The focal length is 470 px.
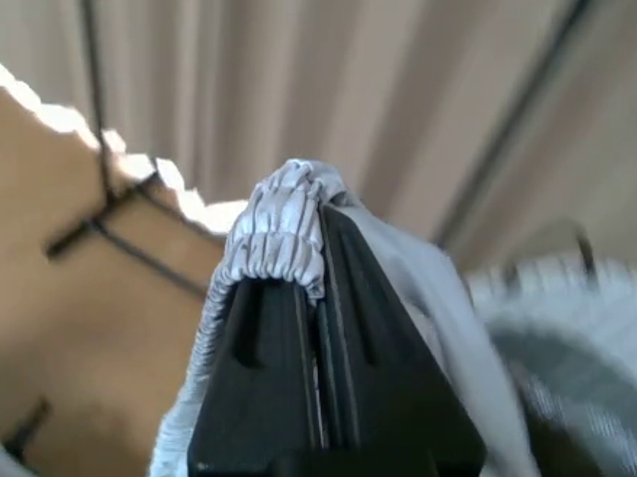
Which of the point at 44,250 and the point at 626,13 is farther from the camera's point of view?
the point at 44,250

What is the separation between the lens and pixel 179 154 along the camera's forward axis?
3.845 feet

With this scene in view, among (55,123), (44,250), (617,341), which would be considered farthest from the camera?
(55,123)

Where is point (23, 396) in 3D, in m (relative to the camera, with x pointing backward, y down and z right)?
(-0.835, 0.302, -0.560)

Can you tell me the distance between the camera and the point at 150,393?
896mm

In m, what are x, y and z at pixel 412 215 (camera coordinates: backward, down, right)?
(-0.995, -0.048, 0.192)

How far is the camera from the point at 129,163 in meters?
1.290

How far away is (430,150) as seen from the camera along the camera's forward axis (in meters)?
0.890

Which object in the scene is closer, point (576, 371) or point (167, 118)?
point (576, 371)

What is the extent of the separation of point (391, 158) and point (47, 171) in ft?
3.116

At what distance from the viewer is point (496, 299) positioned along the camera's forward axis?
2.157ft

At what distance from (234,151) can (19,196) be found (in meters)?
0.598

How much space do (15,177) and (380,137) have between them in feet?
3.267

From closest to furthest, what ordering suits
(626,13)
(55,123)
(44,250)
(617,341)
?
1. (626,13)
2. (617,341)
3. (44,250)
4. (55,123)

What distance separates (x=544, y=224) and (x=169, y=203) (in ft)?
2.914

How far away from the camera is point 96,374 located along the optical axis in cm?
89.5

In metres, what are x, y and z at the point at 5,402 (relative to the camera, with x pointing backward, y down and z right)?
(-0.822, 0.310, -0.590)

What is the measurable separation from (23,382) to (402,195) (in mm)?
838

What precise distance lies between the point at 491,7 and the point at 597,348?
1.805 feet

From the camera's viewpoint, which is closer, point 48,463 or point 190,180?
point 48,463

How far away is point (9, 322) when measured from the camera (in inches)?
36.53

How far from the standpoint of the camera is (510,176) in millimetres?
834

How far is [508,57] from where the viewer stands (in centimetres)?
72.8
